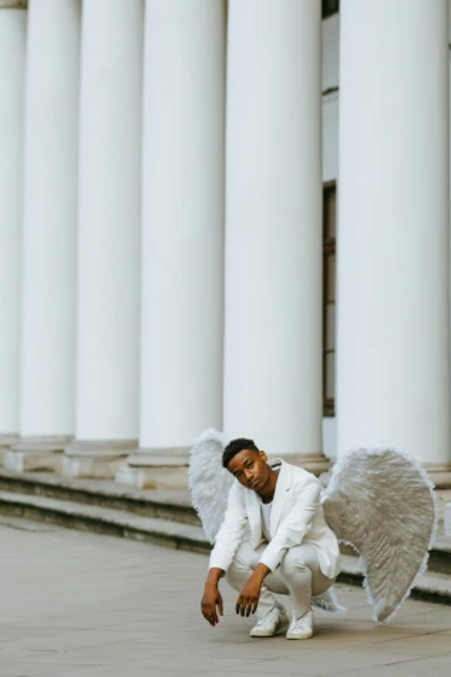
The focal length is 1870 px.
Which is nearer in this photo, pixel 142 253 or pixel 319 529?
pixel 319 529

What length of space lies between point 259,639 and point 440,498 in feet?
15.7

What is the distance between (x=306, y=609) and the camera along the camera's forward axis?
460 inches

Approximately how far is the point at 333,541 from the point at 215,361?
1126 cm

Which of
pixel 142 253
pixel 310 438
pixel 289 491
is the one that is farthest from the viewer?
pixel 142 253

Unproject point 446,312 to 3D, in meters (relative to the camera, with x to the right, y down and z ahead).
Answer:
(1.96, -0.23, 16.58)

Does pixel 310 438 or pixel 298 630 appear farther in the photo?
pixel 310 438

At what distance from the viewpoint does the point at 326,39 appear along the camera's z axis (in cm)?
2870

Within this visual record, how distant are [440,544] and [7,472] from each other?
14.9 metres

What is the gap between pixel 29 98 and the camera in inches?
1124

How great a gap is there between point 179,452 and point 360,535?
10.8 metres

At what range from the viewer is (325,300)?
29186 mm

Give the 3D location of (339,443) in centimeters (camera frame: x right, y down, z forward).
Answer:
(102, 93, 1673)

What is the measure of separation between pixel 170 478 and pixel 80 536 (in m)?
1.62

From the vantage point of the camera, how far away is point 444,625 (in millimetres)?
12108

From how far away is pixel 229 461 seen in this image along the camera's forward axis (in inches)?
449

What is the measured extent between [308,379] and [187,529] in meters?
1.97

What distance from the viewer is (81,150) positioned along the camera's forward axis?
84.9 ft

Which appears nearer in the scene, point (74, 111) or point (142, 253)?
point (142, 253)

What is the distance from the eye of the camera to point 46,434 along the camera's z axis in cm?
2838

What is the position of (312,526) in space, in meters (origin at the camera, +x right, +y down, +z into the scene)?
(0.54, 1.16, 11.57)

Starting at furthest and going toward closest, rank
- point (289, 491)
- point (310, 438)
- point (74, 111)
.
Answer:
point (74, 111) > point (310, 438) > point (289, 491)

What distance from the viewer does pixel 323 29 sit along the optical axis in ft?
94.5
